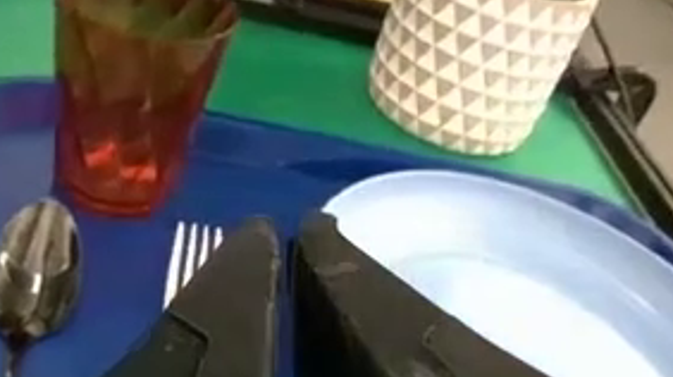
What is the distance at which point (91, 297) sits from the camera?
34.8 cm

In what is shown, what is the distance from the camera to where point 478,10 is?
507 millimetres

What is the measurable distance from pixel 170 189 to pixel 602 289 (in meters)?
0.24

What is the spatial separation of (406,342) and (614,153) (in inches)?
23.78

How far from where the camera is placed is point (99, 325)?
337 mm

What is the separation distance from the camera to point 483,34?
1.685 feet

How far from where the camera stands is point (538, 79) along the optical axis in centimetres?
54.1

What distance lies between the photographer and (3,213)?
371mm

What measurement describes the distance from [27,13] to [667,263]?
17.52 inches

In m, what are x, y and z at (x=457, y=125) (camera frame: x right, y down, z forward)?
(0.081, -0.045, 0.552)

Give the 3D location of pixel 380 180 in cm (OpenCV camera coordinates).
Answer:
(2.2, -0.5, 42.6)

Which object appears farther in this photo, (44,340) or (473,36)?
(473,36)

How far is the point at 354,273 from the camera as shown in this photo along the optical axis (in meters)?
0.09

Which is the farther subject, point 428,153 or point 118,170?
point 428,153

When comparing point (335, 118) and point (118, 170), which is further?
point (335, 118)

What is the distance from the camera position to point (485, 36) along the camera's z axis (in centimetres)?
51.4

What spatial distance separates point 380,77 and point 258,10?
13.8 cm
